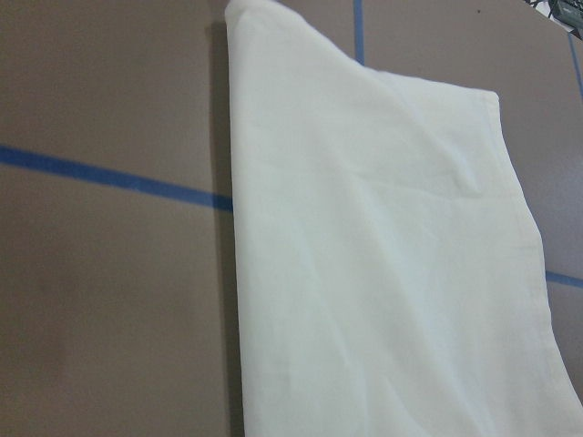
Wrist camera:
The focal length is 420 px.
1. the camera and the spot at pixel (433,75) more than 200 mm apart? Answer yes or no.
Yes.
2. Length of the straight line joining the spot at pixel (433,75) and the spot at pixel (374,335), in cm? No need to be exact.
Measured point to point, the spot at pixel (433,75) and the spot at pixel (374,335) are 28 cm apart.
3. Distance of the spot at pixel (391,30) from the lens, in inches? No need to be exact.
From where the picture was taken, the spot at pixel (391,30) is about 16 in away.
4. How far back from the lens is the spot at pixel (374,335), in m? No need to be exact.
The distance between the lens and the spot at pixel (374,335) is 0.28 m.
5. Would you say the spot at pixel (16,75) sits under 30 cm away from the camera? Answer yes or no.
Yes.
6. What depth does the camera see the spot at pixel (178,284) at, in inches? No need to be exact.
The camera is separated from the spot at pixel (178,284) by 9 in.
